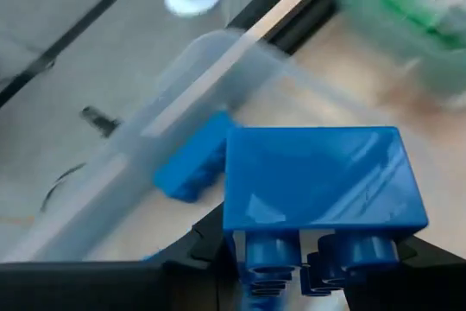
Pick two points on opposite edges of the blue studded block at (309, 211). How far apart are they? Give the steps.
Real size ≈ 4.2 cm
Edges: (223, 212), (424, 211)
Size in pixels = sqrt((424 - 223)^2 + (212 - 211)^2) = 201 px
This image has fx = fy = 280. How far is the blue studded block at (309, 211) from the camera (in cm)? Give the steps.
Depth = focal length * real size / size in pixels = 280 * 4.2 / 201 = 5.9 cm
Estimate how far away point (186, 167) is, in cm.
17.7
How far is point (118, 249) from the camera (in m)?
0.21
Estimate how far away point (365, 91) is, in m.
0.21
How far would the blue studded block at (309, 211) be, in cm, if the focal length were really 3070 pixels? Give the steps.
Depth = focal length * real size / size in pixels = 3070 * 4.2 / 201 = 64.1 cm
